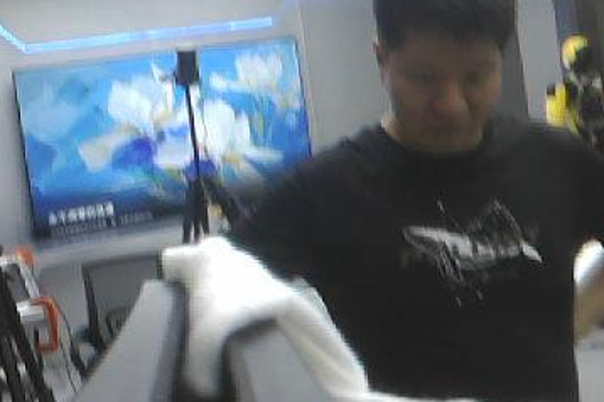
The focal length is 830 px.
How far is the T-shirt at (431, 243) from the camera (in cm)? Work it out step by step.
Physical span ≈ 36.9 cm
Edges: (284, 181), (573, 304)
Span in the image = √((573 - 284)² + (304 - 181)²) = 314 px
Depth = focal length × physical span / span in the image = 830 × 36.9 / 314 = 97.5 cm
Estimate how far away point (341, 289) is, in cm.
99.7
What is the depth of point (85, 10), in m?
4.42
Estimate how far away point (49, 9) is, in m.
4.39
